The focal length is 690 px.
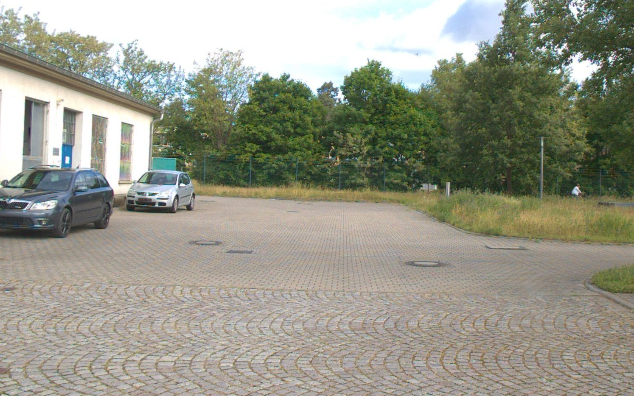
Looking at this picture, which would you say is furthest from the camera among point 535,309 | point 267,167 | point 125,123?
point 267,167

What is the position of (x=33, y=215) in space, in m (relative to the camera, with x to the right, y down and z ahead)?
(-5.89, 0.33, 14.62)

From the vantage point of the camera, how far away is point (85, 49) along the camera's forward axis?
5738cm

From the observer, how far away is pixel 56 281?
9.23 metres

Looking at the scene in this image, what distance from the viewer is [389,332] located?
22.5 ft

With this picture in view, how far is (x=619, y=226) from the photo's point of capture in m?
17.7

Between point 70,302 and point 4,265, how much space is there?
3.56 metres

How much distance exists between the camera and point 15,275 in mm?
9930

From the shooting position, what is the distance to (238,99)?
199 feet

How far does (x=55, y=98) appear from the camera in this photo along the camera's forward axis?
21.3 m

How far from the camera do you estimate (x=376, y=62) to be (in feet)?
198

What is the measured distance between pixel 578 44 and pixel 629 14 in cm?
89

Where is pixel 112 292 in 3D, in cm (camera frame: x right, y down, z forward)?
(-248, 109, 851)

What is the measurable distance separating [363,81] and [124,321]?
53.3 meters

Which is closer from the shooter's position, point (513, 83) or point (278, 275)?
point (278, 275)

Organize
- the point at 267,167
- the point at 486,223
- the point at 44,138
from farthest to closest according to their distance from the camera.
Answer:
the point at 267,167 → the point at 44,138 → the point at 486,223

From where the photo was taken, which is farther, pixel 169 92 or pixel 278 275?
pixel 169 92

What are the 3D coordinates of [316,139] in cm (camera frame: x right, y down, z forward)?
(-4, -490, 5974)

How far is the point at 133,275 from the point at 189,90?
51.4 meters

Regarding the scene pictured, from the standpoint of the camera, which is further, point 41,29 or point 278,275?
point 41,29

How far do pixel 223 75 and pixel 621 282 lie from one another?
5233cm

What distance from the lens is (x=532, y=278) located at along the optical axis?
422 inches

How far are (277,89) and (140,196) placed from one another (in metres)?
38.4
